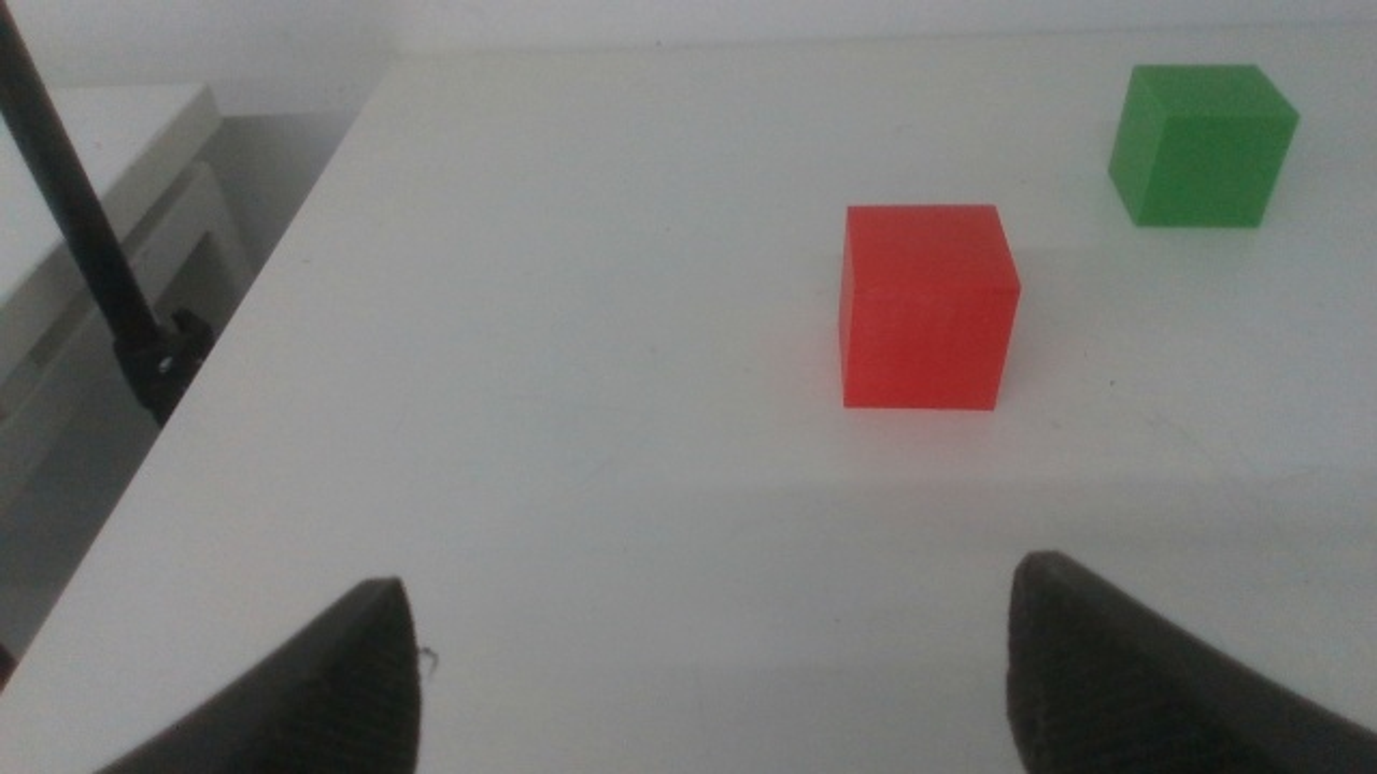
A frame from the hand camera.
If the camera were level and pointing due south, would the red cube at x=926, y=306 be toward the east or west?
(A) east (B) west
(B)
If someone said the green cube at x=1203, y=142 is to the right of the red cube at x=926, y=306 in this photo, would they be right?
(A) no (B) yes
(B)
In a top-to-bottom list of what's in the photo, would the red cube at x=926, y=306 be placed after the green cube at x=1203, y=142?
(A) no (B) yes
(B)
